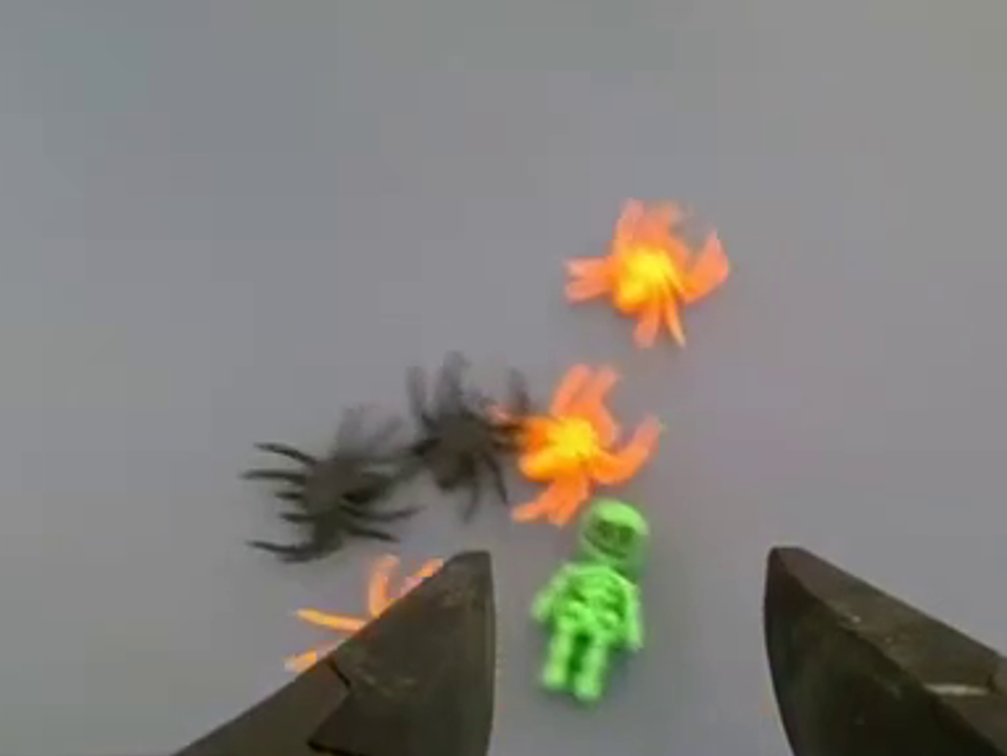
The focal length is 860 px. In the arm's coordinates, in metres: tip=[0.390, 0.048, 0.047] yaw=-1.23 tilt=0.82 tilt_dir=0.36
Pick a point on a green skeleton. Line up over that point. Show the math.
Green skeleton: at (594, 599)
Going straight down, the gripper lands at: (611, 684)
Offset right in the picture ~ -0.003 m
Offset up in the picture ~ 0.013 m
Picture right, in the arm's axes = (cos(yaw), sin(yaw)) = (cos(-1.23), sin(-1.23)) = (0.334, -0.942)
Picture up, in the arm's axes = (-sin(yaw), cos(yaw)) = (0.942, 0.334)
Move = offset right * picture right + offset up * picture up = -0.003 * (0.334, -0.942) + 0.013 * (0.942, 0.334) = (0.011, 0.007) m
Goal = tip + move = (0.390, 0.048) + (0.011, 0.007) = (0.401, 0.055) m
Distance to move = sqrt(0.011**2 + 0.007**2) = 0.013 m
Already lined up (within 0.02 m)? 0.013 < 0.02, so yes
